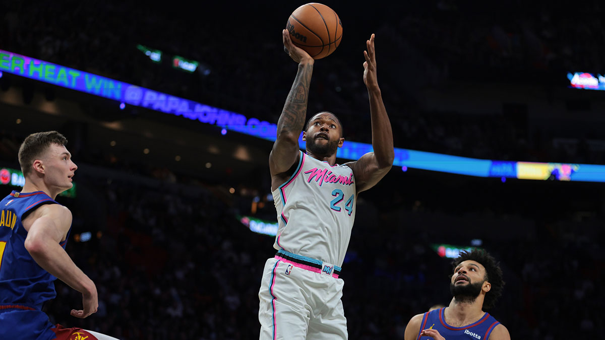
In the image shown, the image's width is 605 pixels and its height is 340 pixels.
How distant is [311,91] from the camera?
22.6 metres

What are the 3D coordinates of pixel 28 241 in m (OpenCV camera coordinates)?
(-1.35, 0.35, 2.92)

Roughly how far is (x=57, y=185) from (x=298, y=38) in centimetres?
183

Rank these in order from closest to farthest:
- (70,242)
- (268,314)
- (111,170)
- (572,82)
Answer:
1. (268,314)
2. (70,242)
3. (111,170)
4. (572,82)

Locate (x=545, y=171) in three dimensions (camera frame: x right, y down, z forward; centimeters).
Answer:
(929, 6, 2266)

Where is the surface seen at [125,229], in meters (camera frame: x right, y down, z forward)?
(-4.57, 1.55, 15.30)

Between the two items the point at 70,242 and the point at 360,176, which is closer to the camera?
the point at 360,176

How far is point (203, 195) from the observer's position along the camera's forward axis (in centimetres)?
1970

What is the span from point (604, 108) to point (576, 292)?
12.1 metres

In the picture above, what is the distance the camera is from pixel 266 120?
19.2 m

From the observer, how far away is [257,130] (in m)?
19.2

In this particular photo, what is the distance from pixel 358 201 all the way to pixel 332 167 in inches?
787

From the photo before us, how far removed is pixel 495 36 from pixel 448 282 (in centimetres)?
1411

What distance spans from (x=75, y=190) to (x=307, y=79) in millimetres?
13356

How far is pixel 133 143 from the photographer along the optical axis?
2038 centimetres

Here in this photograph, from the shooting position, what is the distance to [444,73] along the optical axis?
26938mm

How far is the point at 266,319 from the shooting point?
3426 mm

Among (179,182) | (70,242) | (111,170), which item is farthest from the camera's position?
(179,182)

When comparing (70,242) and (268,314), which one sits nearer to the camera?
(268,314)

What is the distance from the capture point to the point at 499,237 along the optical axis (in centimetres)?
2506

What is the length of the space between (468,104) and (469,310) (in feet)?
81.1

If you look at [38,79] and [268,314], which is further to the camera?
[38,79]

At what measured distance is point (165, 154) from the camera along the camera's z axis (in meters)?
21.8
